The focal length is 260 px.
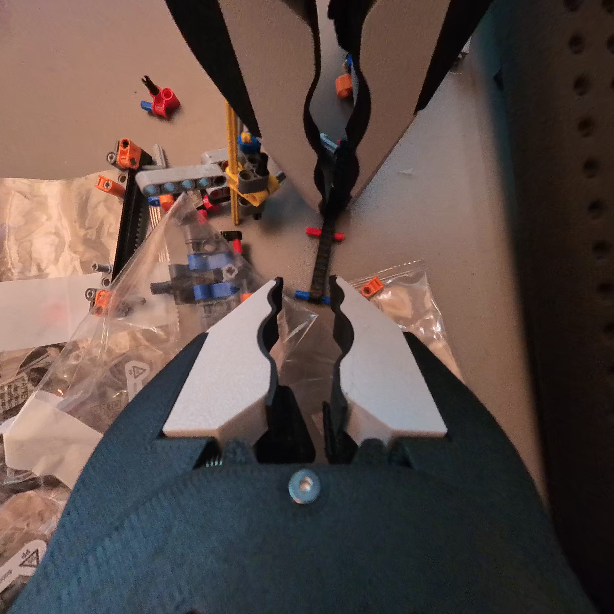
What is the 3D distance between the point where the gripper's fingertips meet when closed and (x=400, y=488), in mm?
116

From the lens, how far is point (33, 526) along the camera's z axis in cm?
12.6

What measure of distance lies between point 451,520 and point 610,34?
24.8 centimetres

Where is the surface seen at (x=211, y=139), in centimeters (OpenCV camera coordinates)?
(-6.1, -10.7, 16.4)

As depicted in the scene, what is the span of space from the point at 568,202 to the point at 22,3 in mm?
354

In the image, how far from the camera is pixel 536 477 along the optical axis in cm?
16.0

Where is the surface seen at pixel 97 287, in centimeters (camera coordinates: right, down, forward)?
(-13.2, -1.3, 16.2)

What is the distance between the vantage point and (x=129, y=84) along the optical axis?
6.51 inches

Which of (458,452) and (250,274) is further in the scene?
(250,274)

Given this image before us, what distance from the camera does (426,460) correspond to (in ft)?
0.186

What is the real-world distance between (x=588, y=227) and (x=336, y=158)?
0.467 ft

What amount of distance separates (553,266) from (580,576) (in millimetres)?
177

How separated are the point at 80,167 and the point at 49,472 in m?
0.177

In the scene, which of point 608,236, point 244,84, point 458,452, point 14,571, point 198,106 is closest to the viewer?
point 458,452

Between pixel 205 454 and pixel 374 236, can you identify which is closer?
pixel 205 454

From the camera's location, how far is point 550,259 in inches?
5.67

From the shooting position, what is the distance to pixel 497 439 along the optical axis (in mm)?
61

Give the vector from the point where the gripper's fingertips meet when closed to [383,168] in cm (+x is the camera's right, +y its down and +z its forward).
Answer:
(4.8, -7.2, 1.1)

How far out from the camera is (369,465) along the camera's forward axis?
55 mm

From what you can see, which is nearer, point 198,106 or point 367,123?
point 367,123

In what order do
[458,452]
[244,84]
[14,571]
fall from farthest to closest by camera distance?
[14,571] > [244,84] > [458,452]

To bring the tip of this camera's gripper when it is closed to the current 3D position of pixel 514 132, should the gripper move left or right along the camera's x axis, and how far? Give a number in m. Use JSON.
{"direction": "right", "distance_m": 0.120}

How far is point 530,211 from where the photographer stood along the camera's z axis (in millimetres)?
147

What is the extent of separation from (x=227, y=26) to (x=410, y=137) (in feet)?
0.420

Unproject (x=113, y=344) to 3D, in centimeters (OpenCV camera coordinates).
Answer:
(-12.0, 2.3, 16.0)

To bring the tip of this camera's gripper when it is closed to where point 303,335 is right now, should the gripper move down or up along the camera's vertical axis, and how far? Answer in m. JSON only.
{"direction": "down", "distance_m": 0.033}

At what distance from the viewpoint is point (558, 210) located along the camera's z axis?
0.459 feet
